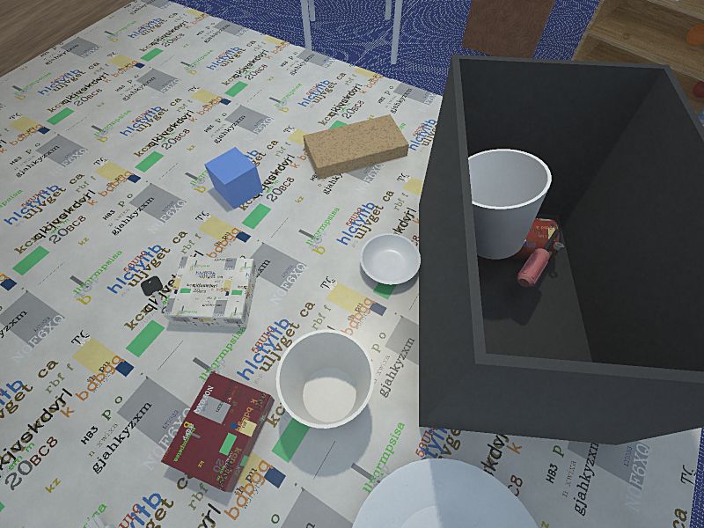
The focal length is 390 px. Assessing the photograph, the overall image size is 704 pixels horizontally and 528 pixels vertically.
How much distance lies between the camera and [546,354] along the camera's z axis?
443 millimetres

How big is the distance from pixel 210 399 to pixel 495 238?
331 millimetres

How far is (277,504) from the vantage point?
1.217 feet

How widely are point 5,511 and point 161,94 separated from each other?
62.5cm

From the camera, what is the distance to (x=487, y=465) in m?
0.388

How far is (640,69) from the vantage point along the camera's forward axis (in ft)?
1.190

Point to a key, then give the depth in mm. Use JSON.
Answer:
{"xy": [153, 289], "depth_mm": 488}

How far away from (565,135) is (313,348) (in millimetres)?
359

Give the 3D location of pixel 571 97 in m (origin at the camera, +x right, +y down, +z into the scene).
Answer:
(0.221, -0.168, 0.392)

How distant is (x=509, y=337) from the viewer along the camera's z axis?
0.453 m

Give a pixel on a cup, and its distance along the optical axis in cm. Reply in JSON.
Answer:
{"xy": [505, 188], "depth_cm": 43.1}

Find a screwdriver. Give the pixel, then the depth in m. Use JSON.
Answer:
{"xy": [535, 264], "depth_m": 0.421}

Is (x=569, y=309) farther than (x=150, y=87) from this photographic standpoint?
No

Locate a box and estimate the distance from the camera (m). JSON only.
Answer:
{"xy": [355, 146], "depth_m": 0.588}

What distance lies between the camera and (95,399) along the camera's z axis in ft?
1.382

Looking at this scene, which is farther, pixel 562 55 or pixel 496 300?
pixel 562 55

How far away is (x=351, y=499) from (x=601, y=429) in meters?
0.234

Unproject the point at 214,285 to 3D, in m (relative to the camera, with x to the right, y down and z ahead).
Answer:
(-0.163, 0.025, 0.461)

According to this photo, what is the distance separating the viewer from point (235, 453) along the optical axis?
370mm

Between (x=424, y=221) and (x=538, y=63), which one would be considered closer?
(x=538, y=63)

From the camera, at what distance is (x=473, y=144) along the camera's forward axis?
1.489 feet
